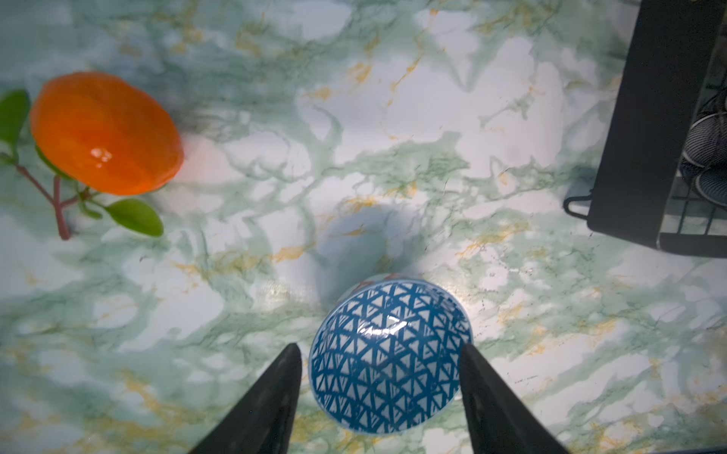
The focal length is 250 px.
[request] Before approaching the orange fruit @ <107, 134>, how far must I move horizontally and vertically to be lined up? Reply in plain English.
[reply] The in-plane displacement between the gripper axis and the orange fruit @ <107, 134> amounts to 135 millimeters left and 64 millimeters up.
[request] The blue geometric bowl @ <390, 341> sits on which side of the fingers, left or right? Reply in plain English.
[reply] The blue geometric bowl @ <390, 341> lies to the gripper's right.
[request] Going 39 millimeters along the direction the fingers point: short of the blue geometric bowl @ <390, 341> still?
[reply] yep
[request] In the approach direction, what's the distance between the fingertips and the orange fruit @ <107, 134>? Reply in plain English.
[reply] The forward offset of the orange fruit @ <107, 134> from the gripper's fingertips along the tool axis is 68 millimeters.
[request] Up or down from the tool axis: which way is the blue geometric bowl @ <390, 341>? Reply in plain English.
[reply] To aim directly at the blue geometric bowl @ <390, 341>, the end effector must shift, in its own frame, down.
